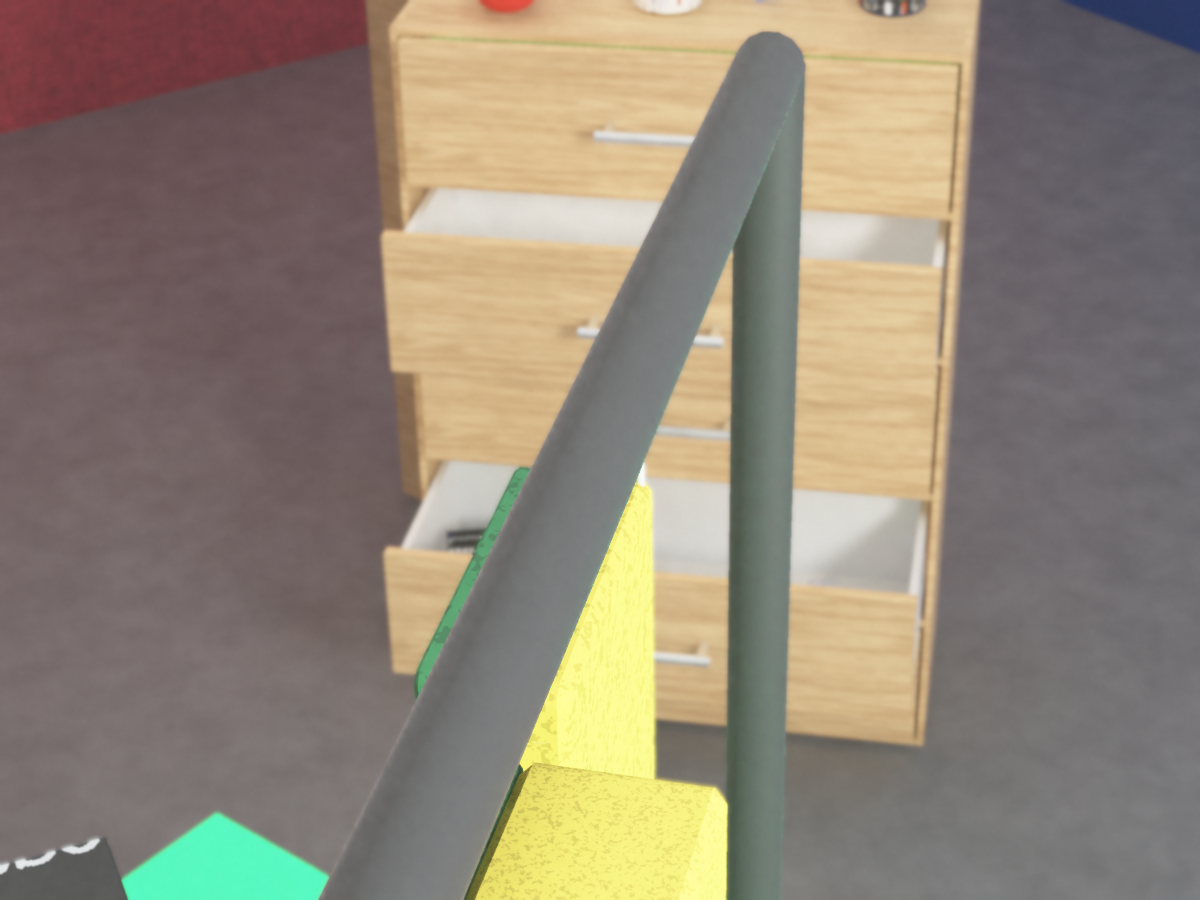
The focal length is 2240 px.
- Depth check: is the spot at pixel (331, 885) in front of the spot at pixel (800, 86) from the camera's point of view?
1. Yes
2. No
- 1
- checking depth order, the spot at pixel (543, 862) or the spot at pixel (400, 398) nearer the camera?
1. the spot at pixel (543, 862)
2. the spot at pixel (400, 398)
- 1
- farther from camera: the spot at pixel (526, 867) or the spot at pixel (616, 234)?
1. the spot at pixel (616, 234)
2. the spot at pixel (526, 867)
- 1
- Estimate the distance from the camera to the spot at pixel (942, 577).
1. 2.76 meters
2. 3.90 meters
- 1
